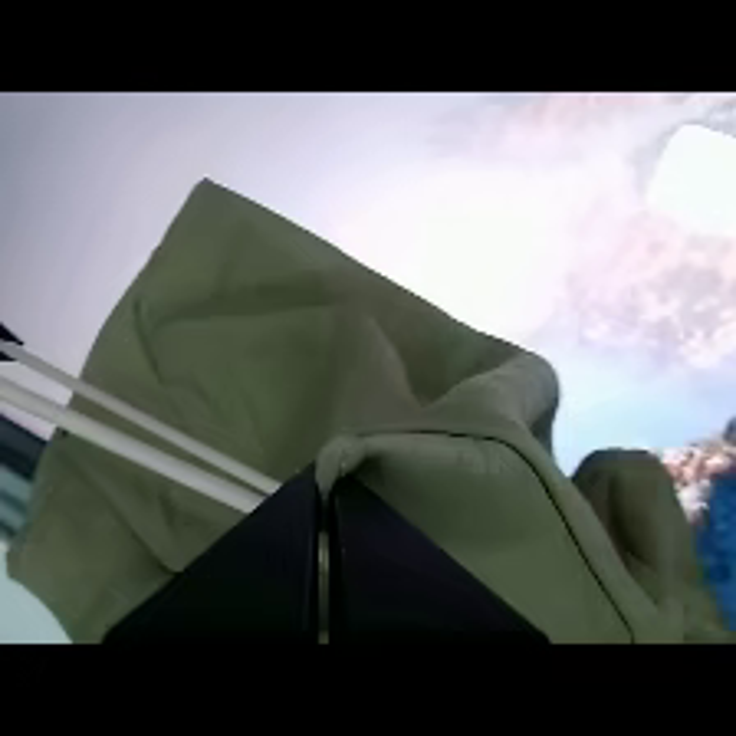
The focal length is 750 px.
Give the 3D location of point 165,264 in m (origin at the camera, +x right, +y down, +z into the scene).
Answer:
(-0.104, -0.096, 0.510)

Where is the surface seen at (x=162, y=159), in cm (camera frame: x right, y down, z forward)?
(-10.8, -17.1, 52.2)

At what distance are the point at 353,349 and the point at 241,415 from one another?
0.280ft

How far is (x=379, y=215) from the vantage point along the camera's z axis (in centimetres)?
47.1

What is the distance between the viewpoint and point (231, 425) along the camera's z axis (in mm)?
490

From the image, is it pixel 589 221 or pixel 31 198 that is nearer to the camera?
pixel 589 221

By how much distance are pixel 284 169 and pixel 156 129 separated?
103 millimetres

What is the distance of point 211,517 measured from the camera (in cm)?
48.6

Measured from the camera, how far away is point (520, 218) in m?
0.44

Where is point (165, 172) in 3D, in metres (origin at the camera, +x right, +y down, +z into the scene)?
(-0.106, -0.162, 0.521)

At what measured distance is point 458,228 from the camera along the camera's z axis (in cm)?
45.5

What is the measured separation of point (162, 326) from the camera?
0.50 meters

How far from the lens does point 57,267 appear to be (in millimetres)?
546

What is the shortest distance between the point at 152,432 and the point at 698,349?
0.33m

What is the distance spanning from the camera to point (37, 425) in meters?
0.56

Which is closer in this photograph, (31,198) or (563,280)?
(563,280)

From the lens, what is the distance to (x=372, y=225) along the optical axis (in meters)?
0.47

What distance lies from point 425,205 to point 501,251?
0.181 feet

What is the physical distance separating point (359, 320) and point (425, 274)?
0.05m

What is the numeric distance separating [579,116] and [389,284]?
144 mm

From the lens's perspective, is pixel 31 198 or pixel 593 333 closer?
pixel 593 333
